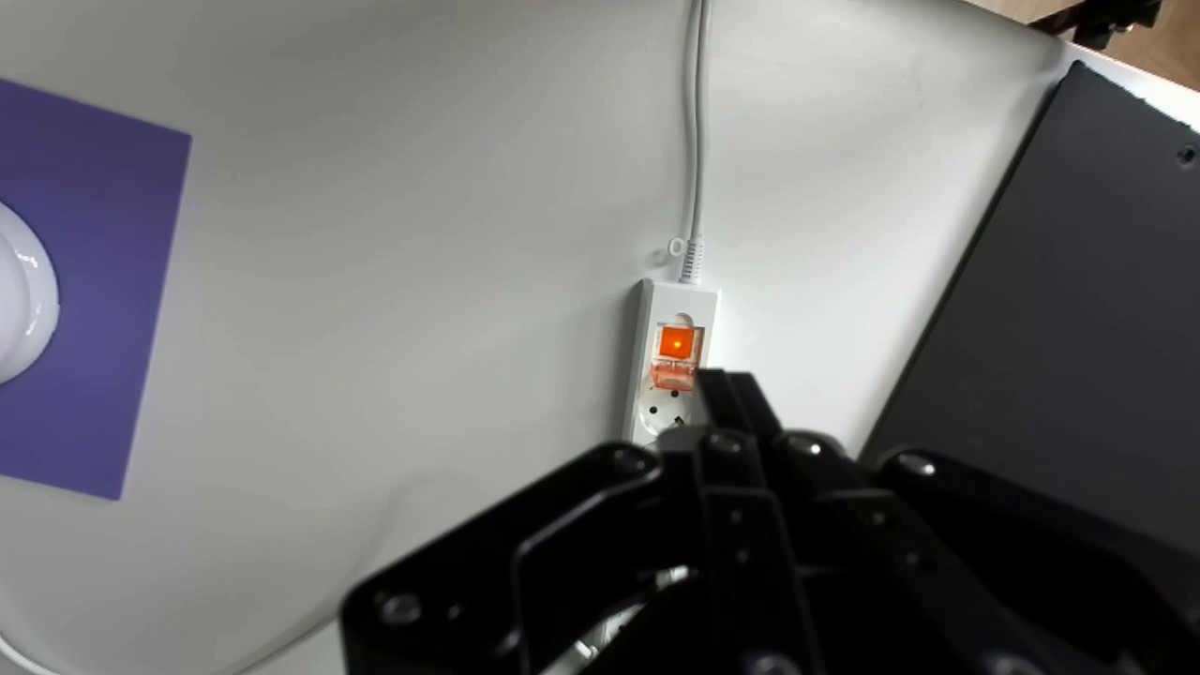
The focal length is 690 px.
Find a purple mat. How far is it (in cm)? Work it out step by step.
Pixel: (112, 301)
Edges: (24, 479), (97, 106)
Span in pixels = sqrt((97 - 24)^2 + (479 - 106)^2) = 380 px
True span: about 25.6 cm
Depth = focal length * true span / span in pixels = 690 * 25.6 / 380 = 46.5 cm
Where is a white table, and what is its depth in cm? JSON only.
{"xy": [403, 233], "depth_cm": 46.3}
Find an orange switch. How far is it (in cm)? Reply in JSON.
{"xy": [676, 343], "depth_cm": 46.4}
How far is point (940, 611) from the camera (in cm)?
7.8
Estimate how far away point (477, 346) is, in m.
0.483
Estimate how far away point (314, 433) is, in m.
0.483
